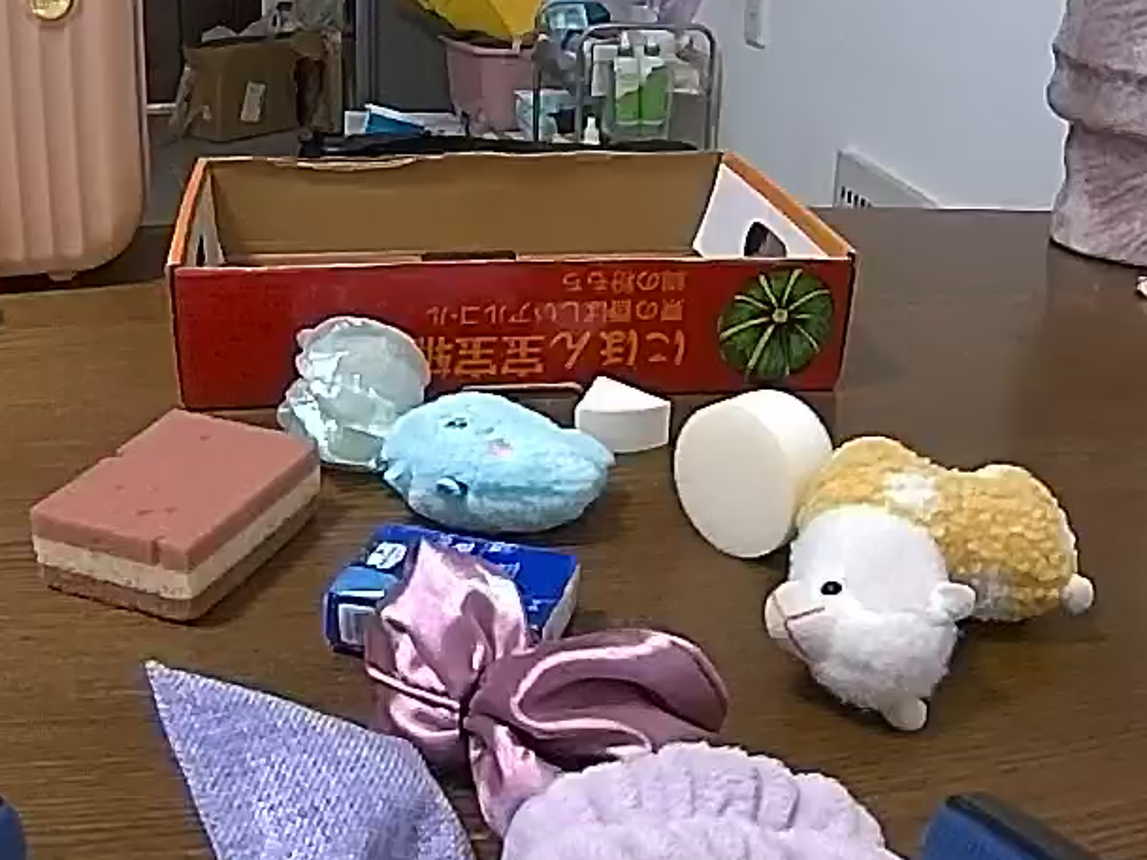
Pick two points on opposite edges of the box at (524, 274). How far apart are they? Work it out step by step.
Physical size ≈ 32.6 cm
Opposite edges: (170, 285), (853, 265)
Size in pixels = sqrt((853 - 170)^2 + (285 - 265)^2) = 683 px
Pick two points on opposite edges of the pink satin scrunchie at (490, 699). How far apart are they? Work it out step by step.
Physical size ≈ 5.3 cm
Opposite edges: (489, 825), (558, 642)
Size in pixels = sqrt((558 - 489)^2 + (825 - 642)^2) = 196 px
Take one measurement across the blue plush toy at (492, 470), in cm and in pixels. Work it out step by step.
Physical size ≈ 8.2 cm
Opposite edges: (394, 425), (582, 511)
Size in pixels = sqrt((582 - 394)^2 + (511 - 425)^2) = 207 px
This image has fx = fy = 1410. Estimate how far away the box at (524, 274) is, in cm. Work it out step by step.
Depth = focal length * physical size / size in pixels = 1410 * 32.6 / 683 = 67.3 cm
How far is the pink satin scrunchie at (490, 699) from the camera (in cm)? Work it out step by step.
Depth = focal length * physical size / size in pixels = 1410 * 5.3 / 196 = 38.1 cm
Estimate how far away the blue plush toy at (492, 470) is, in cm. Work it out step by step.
Depth = focal length * physical size / size in pixels = 1410 * 8.2 / 207 = 55.9 cm
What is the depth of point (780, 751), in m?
0.43
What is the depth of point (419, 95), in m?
3.39
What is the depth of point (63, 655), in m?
0.47
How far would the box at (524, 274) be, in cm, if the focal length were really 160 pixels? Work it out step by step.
Depth = focal length * physical size / size in pixels = 160 * 32.6 / 683 = 7.6 cm
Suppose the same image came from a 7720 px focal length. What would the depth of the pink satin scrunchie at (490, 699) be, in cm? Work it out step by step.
Depth = focal length * physical size / size in pixels = 7720 * 5.3 / 196 = 208.8 cm
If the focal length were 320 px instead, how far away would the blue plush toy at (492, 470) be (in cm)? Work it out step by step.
Depth = focal length * physical size / size in pixels = 320 * 8.2 / 207 = 12.7 cm
